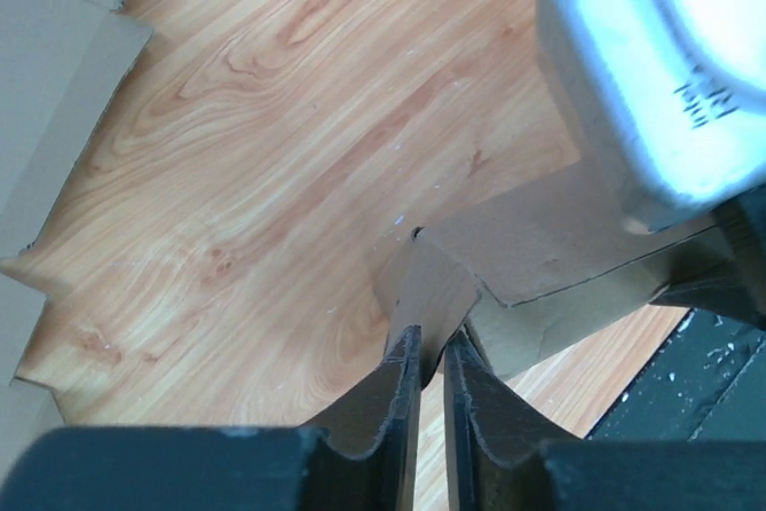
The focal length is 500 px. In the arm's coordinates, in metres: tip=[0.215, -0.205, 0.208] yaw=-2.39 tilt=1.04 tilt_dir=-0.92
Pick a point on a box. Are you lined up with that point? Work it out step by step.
Box: at (38, 54)
Going straight down, the gripper lands at: (383, 343)
Gap right in the picture ≈ -0.228 m
Gap up in the picture ≈ 0.180 m
Picture right, in the arm's axes = (cos(yaw), sin(yaw)) = (cos(-2.39), sin(-2.39)) = (-0.731, -0.683)
Picture up, in the arm's axes = (-sin(yaw), cos(yaw)) = (0.683, -0.731)
Move = gap right · picture right + gap up · picture up = -0.228 · (-0.731, -0.683) + 0.180 · (0.683, -0.731) = (0.290, 0.024) m
New position = tip + move = (0.215, -0.205) + (0.290, 0.024) = (0.505, -0.181) m
Distance to move = √(0.290² + 0.024²) = 0.291 m
Lined up (within 0.02 m)? 0.291 ≥ 0.02, so no
